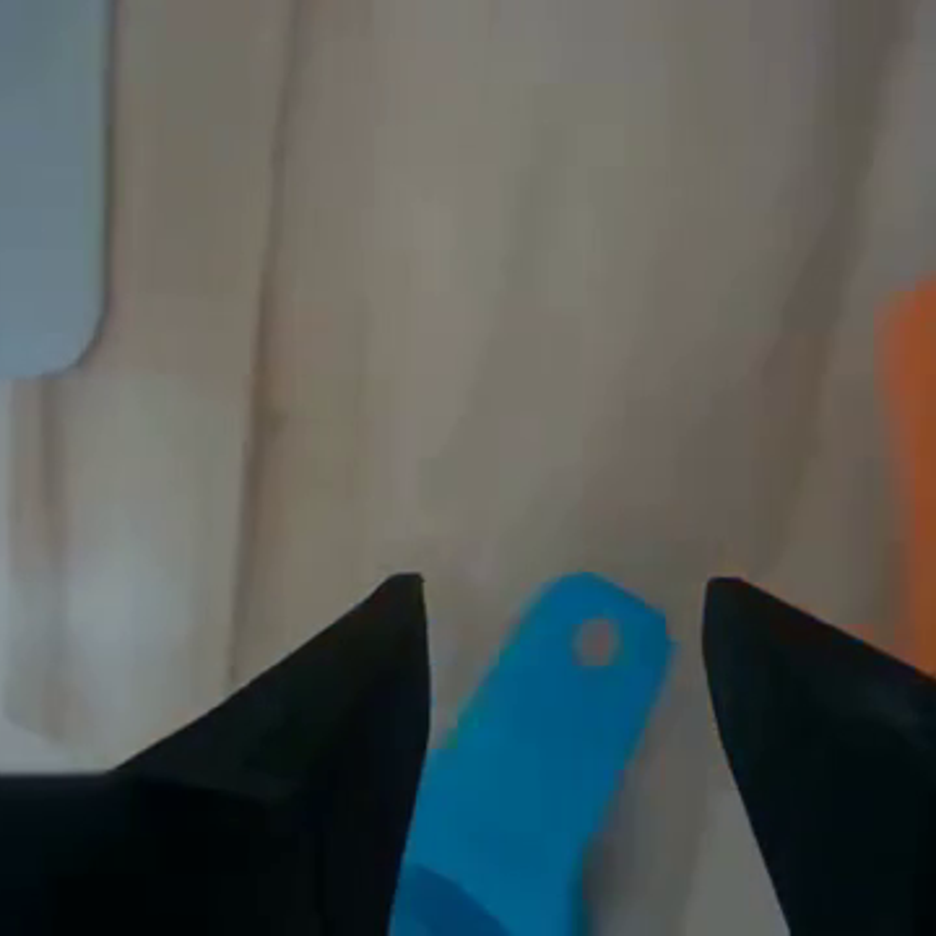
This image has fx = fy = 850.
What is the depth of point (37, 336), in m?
0.217
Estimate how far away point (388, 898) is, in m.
0.089
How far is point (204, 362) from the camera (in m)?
0.220
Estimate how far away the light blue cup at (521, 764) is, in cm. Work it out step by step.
Actual size ≈ 3.5 cm
Opposite edges: (446, 740), (615, 794)
Size in the image = √((615 − 446)² + (794 − 740)²) = 177 px
Distance = focal length × actual size / size in the image = 850 × 3.5 / 177 = 16.8 cm
